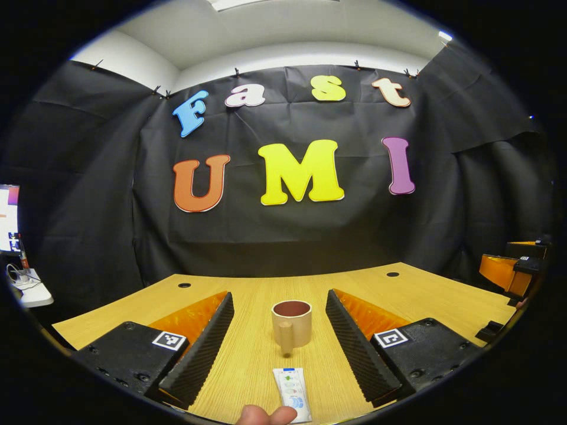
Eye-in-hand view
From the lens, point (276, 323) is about 10.1 in away.
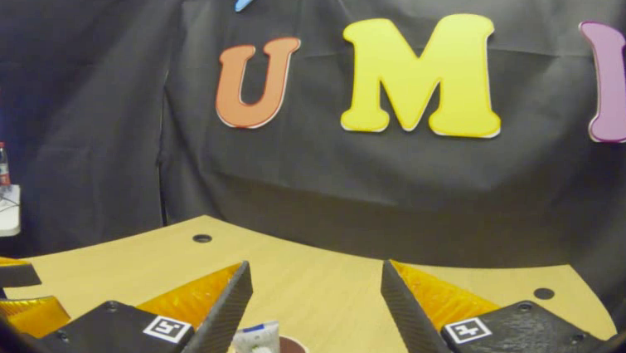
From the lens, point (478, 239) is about 18.3 in away.
